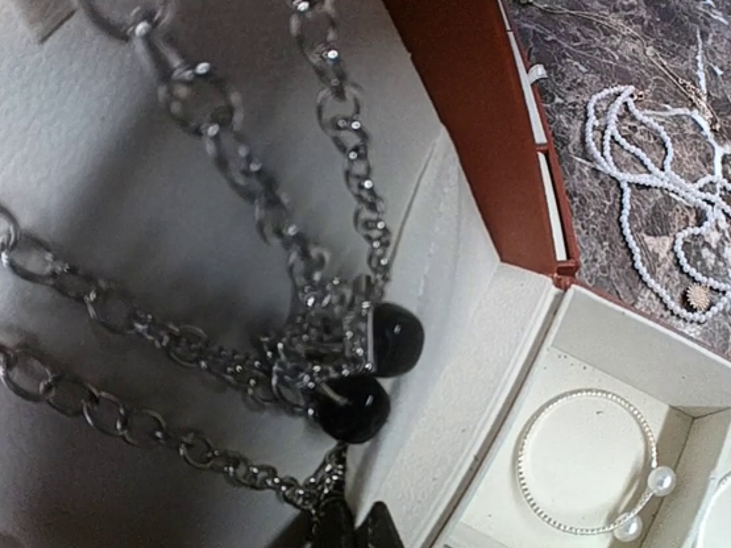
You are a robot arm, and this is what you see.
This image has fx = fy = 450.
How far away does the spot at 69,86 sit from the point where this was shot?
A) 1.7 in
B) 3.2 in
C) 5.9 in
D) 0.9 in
A)
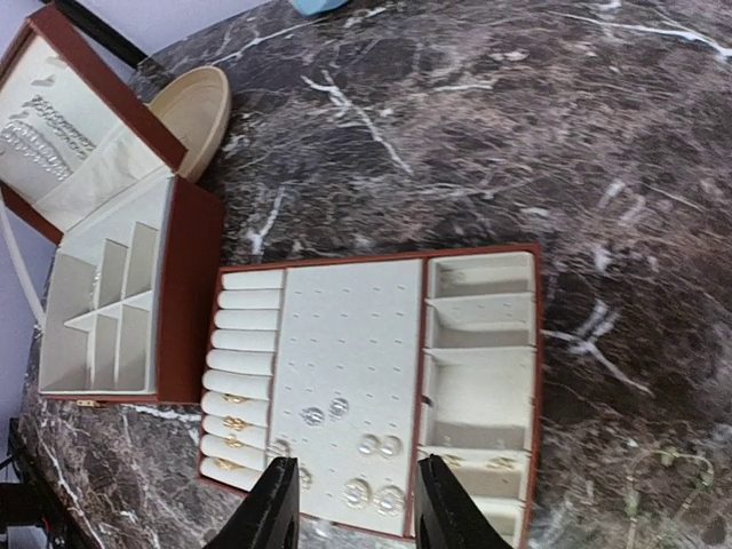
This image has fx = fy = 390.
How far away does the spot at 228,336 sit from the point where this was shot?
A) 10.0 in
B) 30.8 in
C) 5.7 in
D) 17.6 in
A)
